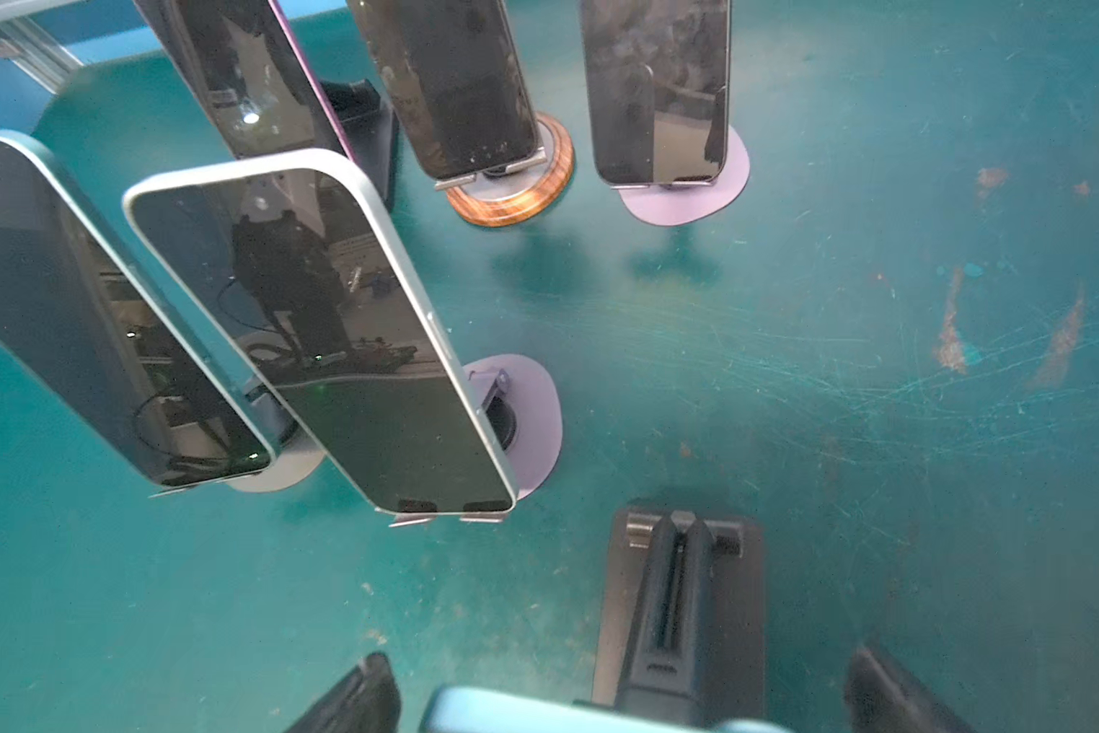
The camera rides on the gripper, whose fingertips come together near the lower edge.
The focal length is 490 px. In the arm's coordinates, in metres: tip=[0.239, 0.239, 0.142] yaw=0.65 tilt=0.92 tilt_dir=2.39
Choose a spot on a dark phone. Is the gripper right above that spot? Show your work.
Dark phone: at (443, 49)
Spot straight below the gripper: (607, 675)
Error right in the picture ≈ -0.095 m
Error up in the picture ≈ 0.266 m
Picture right, in the arm's axes = (cos(yaw), sin(yaw)) = (cos(0.65), sin(0.65)) = (0.796, 0.605)
Picture up, in the arm's axes = (-sin(yaw), cos(yaw)) = (-0.605, 0.796)
Move = error right × picture right + error up × picture up = -0.095 × (0.796, 0.605) + 0.266 × (-0.605, 0.796) = (-0.237, 0.154) m
New position = tip + move = (0.239, 0.239) + (-0.237, 0.154) = (0.002, 0.393) m
Length of the move = √((-0.237)² + 0.154²) = 0.283 m
Lined up (within 0.02 m)? 0.283 ≥ 0.02, so no
